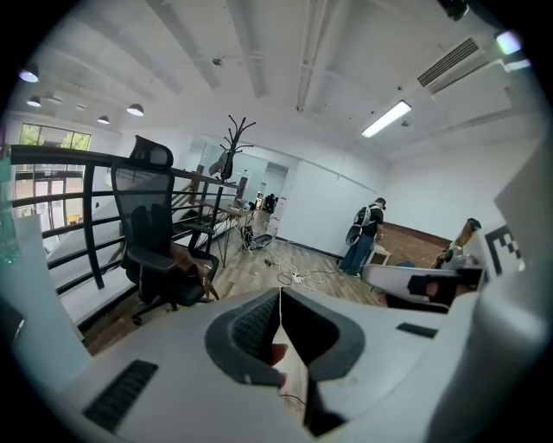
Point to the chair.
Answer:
(149,226)

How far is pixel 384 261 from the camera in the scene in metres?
2.51

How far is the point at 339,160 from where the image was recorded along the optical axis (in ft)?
9.90

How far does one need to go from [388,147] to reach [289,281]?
158.24 inches

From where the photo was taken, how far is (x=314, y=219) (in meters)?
3.33

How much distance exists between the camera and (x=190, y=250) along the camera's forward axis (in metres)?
0.89

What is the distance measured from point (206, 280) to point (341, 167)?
3597mm

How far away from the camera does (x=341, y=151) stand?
2.98 meters

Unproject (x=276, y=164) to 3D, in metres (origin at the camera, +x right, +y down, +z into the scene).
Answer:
(-0.088, -2.233, 4.850)

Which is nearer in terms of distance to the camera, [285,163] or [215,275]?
[215,275]

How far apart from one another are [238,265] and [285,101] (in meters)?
3.88

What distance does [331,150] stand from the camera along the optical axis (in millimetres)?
2978

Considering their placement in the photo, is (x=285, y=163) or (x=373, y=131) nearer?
(x=373, y=131)

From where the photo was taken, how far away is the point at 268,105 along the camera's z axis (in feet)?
9.12

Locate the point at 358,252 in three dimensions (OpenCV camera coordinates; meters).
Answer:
(1.844, 0.699, 2.711)

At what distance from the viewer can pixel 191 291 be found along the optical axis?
1.845 ft

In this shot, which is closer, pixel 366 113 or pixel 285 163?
pixel 366 113

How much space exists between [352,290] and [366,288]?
50.5cm
